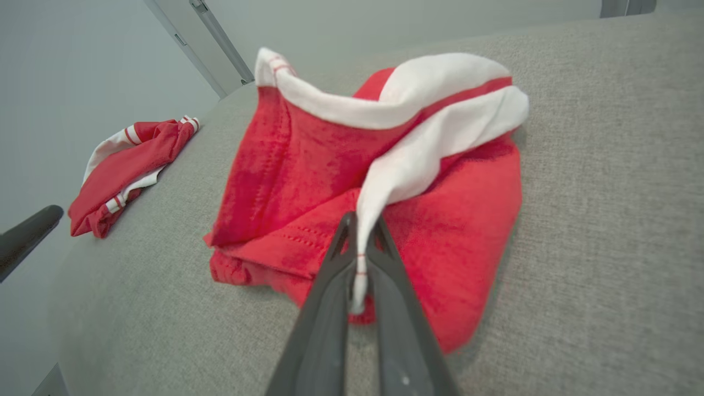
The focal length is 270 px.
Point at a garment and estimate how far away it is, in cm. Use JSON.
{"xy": [319, 133], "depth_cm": 10.6}
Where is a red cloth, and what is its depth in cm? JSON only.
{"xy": [306, 155], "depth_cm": 11.6}
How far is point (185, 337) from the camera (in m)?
0.172
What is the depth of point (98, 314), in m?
0.238
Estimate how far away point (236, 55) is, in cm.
92.3
